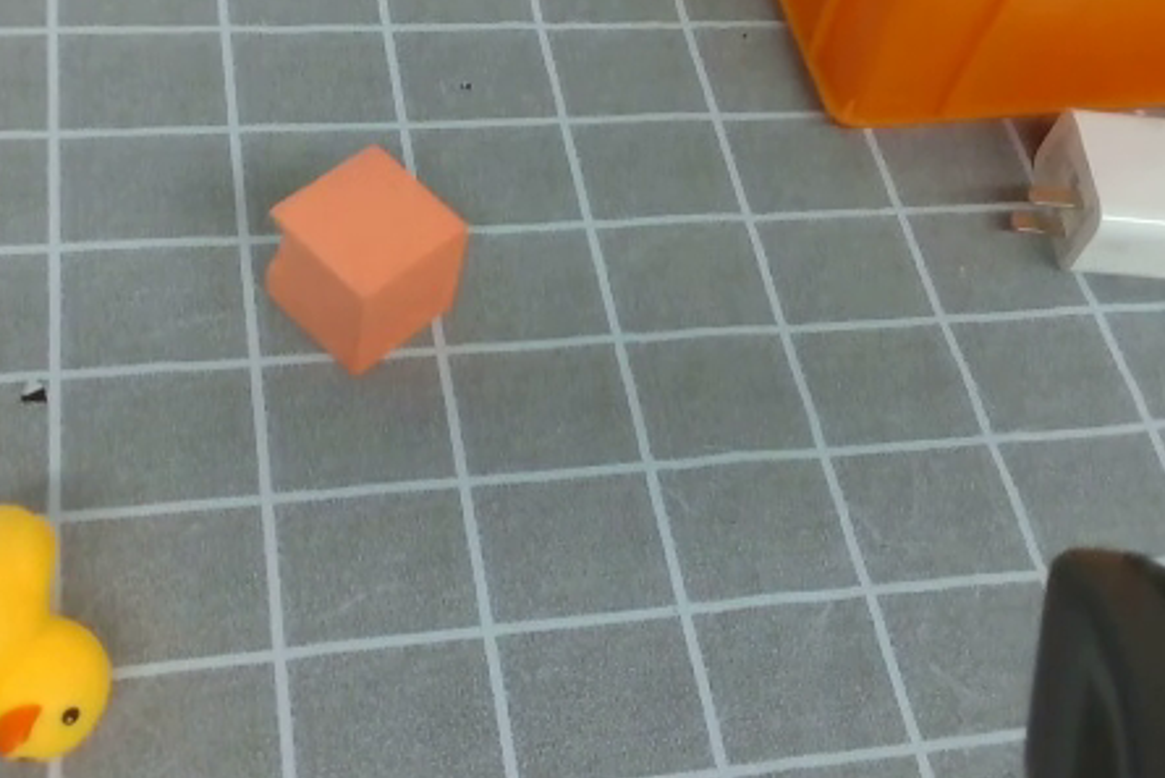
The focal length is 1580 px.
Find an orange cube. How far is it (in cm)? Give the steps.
Pixel: (367, 263)
Opposite edges: (298, 321), (427, 191)
Size in pixels = sqrt((427 - 298)^2 + (321 - 191)^2) = 183 px
Real size: about 4.8 cm
Distance from the camera = focal length * real size / size in pixels = 1580 * 4.8 / 183 = 41.4 cm
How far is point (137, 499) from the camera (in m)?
0.379
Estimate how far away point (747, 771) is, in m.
0.366
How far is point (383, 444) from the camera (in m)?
0.399
